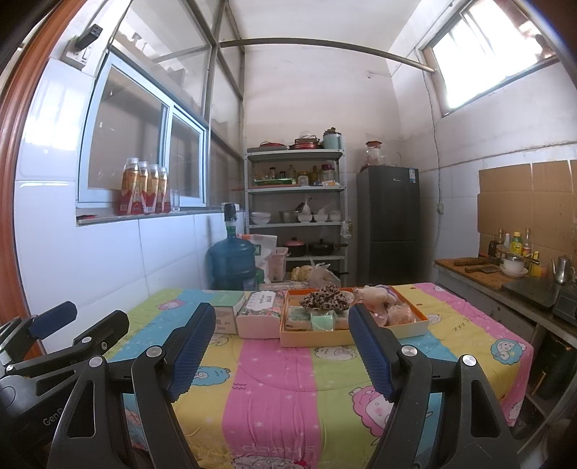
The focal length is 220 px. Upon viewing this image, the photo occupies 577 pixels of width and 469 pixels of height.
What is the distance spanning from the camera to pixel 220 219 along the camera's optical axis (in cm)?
146.1

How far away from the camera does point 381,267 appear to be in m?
2.006

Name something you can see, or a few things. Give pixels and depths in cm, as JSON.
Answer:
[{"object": "table", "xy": [274, 382], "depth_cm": 29.0}, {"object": "tissue pack", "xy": [259, 318], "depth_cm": 40.5}, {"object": "small green pack", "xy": [321, 320], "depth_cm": 40.2}, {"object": "leopard scrunchie", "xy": [326, 297], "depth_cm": 46.3}, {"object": "green box", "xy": [227, 310], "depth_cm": 42.3}, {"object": "pale plush toy", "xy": [374, 293], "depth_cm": 41.9}]

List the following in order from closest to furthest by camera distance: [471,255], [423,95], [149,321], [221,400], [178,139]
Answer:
[221,400]
[149,321]
[178,139]
[471,255]
[423,95]

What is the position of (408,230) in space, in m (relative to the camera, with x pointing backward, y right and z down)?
(-1.918, 1.207, -0.161)

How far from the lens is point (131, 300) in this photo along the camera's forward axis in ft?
1.791

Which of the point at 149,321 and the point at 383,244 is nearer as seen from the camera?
the point at 149,321

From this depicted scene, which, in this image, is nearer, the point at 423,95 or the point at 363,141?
the point at 423,95

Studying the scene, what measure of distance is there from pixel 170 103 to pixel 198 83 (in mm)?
603

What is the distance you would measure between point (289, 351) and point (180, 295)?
445 mm

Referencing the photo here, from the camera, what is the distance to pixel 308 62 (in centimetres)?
218.8

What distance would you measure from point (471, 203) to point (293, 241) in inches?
70.40

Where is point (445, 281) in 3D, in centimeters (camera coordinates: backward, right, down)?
(-105.6, 96.1, 20.5)

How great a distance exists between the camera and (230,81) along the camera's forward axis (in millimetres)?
1877

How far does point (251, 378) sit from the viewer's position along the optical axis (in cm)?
29.9

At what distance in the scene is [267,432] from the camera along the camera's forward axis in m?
0.201

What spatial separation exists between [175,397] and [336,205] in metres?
2.487

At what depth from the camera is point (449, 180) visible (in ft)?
5.140
